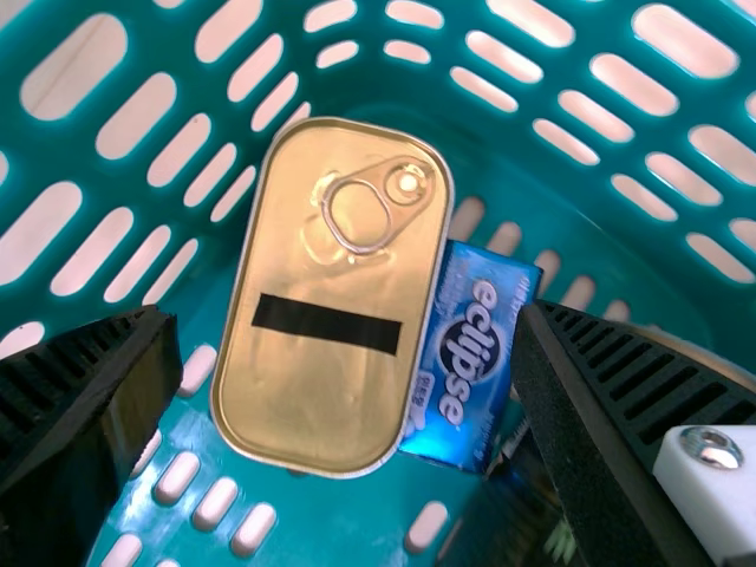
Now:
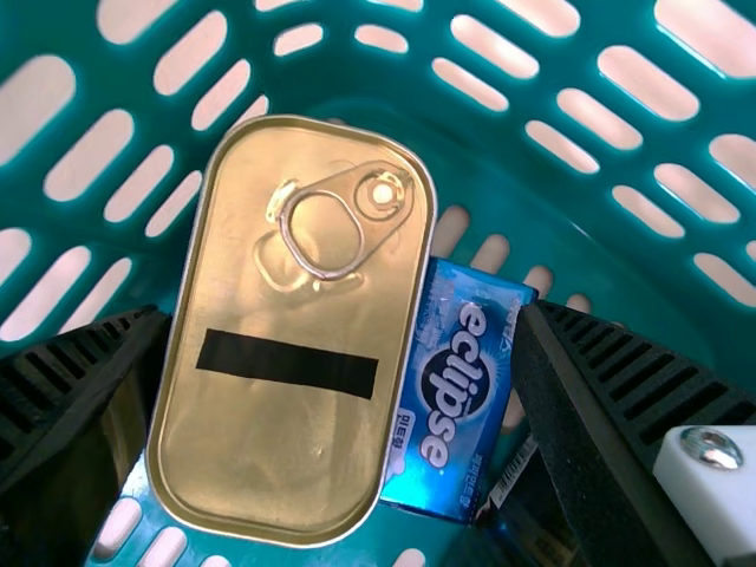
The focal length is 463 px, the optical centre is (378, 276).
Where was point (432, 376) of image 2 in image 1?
[450, 343]
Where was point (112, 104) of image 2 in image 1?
[198, 109]
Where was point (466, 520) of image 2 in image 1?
[479, 471]
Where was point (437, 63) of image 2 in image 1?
[455, 71]
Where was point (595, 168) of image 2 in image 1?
[595, 159]
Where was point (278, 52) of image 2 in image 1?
[320, 65]
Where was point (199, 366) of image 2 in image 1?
[253, 324]
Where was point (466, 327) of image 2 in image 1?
[479, 301]
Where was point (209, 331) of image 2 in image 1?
[263, 295]
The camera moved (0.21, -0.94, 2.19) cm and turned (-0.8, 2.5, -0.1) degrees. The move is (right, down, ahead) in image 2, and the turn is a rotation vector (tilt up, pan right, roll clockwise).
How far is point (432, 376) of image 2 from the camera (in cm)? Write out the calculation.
In image 1: (450, 343)
Lens distortion: small
Corrected for the turn = (450, 343) rotated by (0.8, -2.5, 0.1) degrees = (429, 336)
Disparity in y = 336 - 376 = -40 px
Pixels from centre = 336 - 276 = 60 px
Depth = (focal length · move down - pixels from centre · move ahead) / disparity = (463 · (-0.94) - 60 · 2.19) / (-40) = (-435.22 - 131.4) / (-40) = -566.62 / (-40) = 14.2 cm
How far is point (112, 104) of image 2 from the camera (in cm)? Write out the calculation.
In image 1: (198, 109)
Lens distortion: small
Corrected for the turn = (198, 109) rotated by (0.8, -2.5, 0.1) degrees = (174, 98)
Disparity in x = 174 - 112 = 62 px
Pixels from centre = 174 - 378 = -204 px
Depth = (focal length · move right - pixels from centre · move ahead) / disparity = (463 · 0.21 - (-204) · 2.19) / 62 = (97.23 - (-446.76)) / 62 = 543.99 / 62 = 8.8 cm
